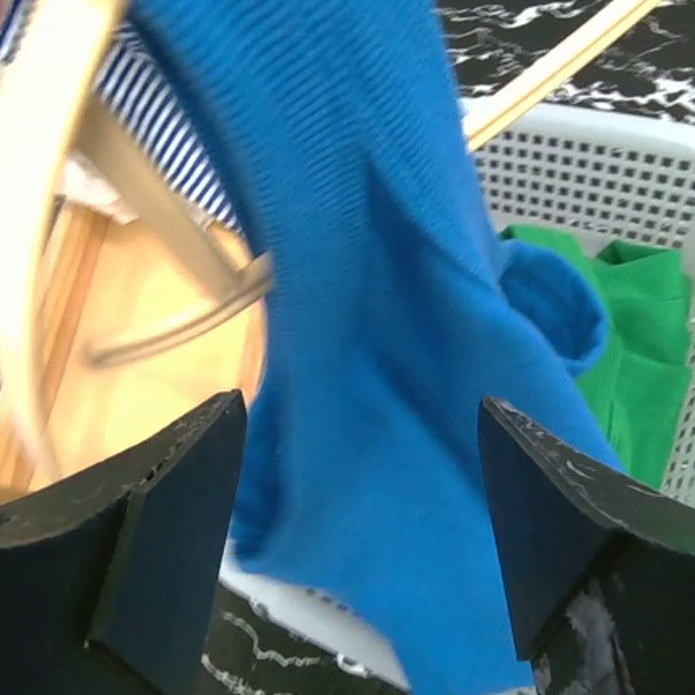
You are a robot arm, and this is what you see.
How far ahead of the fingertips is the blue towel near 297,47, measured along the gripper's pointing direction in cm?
Approx. 1.5 centimeters.

